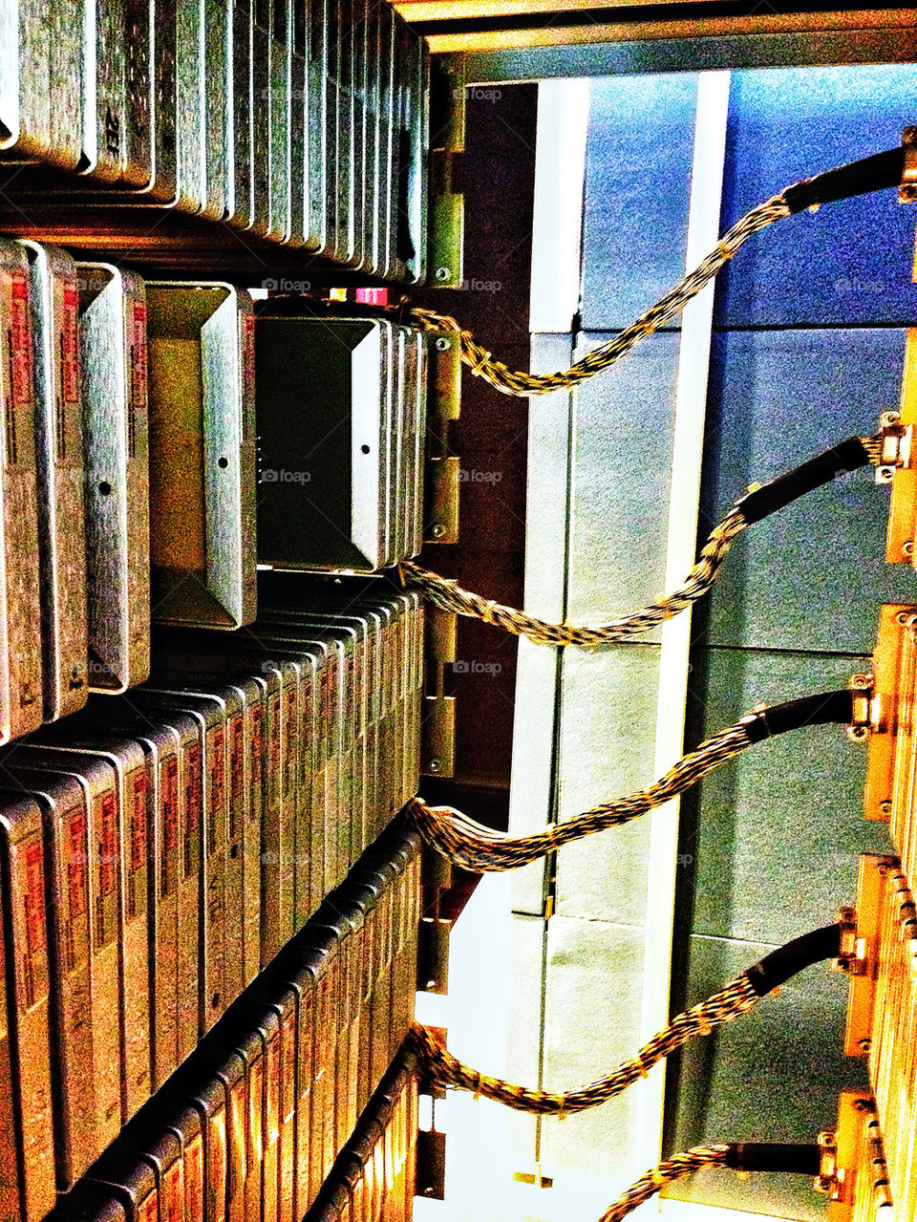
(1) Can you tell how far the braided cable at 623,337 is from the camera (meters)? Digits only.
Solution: 1.102
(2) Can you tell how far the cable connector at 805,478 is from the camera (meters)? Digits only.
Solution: 1.113
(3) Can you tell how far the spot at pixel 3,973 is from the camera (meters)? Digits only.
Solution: 0.716
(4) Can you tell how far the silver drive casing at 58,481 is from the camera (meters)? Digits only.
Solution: 0.731
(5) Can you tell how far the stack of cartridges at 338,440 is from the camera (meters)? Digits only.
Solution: 0.996
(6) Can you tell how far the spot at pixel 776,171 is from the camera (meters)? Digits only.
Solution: 1.210
